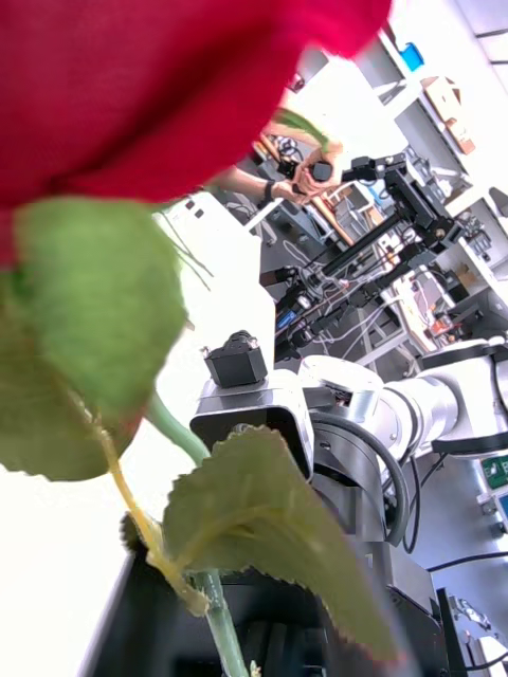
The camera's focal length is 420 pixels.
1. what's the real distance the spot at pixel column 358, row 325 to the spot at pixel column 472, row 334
1.00 metres
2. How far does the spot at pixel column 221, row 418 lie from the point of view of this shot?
0.16 metres
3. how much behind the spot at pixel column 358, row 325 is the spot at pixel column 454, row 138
0.66 metres
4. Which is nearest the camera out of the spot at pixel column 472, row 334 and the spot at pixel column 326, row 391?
the spot at pixel column 326, row 391
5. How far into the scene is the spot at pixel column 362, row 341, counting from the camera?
3.45 metres
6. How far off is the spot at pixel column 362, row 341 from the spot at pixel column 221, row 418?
3.42 metres
